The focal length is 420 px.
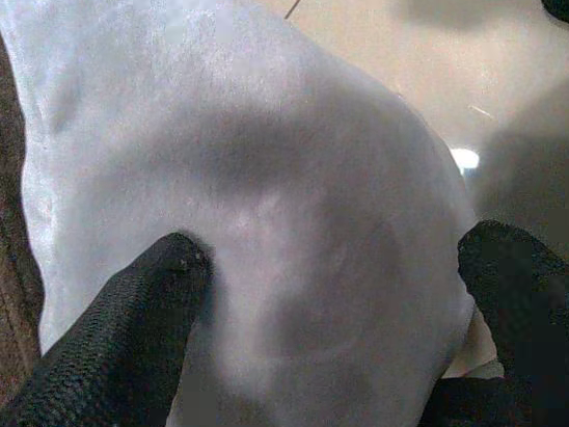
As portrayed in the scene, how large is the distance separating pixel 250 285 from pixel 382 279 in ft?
0.14

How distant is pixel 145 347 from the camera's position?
0.07 meters

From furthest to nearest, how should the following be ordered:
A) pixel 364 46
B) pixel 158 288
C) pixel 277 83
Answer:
pixel 364 46
pixel 277 83
pixel 158 288

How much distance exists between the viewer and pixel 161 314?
7.8 cm

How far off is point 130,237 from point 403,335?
8.7 cm

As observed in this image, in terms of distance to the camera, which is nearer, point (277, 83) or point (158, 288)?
point (158, 288)

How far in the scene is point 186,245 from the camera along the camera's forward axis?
0.10m

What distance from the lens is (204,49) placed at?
3.92 inches

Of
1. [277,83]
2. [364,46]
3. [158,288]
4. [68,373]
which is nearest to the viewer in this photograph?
[68,373]

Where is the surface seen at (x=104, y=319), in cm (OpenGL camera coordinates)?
(-2.9, -1.7, -6.9)

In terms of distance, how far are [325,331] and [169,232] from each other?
1.82 inches

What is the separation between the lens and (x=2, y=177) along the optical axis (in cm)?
18.6

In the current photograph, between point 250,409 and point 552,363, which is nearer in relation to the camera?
point 552,363

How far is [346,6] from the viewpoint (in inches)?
19.27

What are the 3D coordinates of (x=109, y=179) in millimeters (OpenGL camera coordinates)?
(-41, 8, -103)

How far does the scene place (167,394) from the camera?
75 millimetres

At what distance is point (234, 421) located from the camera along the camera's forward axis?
102 millimetres

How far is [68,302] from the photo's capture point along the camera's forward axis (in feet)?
0.37

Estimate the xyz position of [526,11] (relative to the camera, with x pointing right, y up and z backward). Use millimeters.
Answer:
(252, 210, -439)

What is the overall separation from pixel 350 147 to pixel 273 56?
31 millimetres

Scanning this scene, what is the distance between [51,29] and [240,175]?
0.199 ft

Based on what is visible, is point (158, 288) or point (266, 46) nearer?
point (158, 288)

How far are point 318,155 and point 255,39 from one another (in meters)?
0.04
